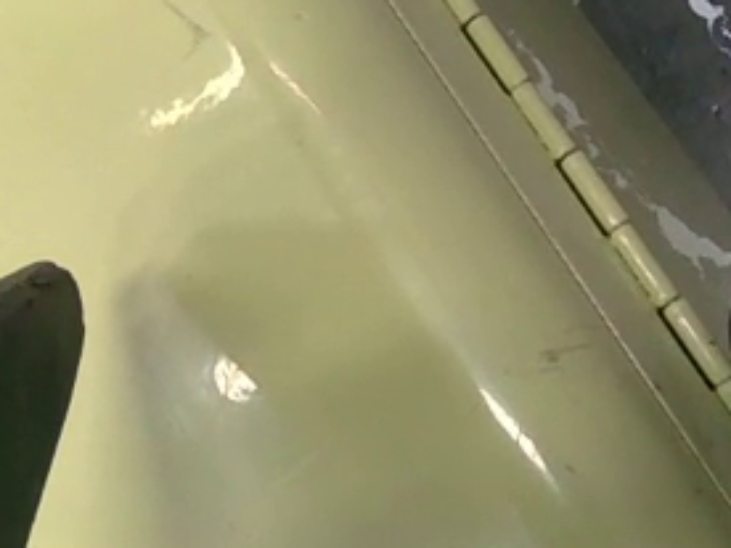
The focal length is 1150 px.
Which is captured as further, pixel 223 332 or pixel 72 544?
pixel 72 544

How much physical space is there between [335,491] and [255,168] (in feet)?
0.138

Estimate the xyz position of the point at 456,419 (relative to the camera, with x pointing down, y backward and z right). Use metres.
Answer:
(0.017, -0.136, 0.011)

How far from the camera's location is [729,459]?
5.61 inches

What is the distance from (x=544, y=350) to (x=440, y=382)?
0.042ft

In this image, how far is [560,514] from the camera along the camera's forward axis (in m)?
0.133

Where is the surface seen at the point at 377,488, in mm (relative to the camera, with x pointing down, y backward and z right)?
(26, -143, 2)

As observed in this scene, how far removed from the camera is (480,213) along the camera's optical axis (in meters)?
0.142

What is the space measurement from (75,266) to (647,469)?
0.281 ft

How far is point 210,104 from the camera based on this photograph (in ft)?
0.504

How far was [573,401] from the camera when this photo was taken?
0.445 ft

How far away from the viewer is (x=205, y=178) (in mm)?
155

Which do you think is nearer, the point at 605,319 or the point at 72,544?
the point at 605,319

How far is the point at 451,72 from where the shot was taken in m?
0.153

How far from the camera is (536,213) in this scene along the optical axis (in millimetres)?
146

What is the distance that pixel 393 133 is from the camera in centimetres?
14.5

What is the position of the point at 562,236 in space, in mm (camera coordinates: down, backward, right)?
(-5, -146, 25)

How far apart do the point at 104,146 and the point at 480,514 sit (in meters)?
0.074

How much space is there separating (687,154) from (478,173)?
0.565 ft
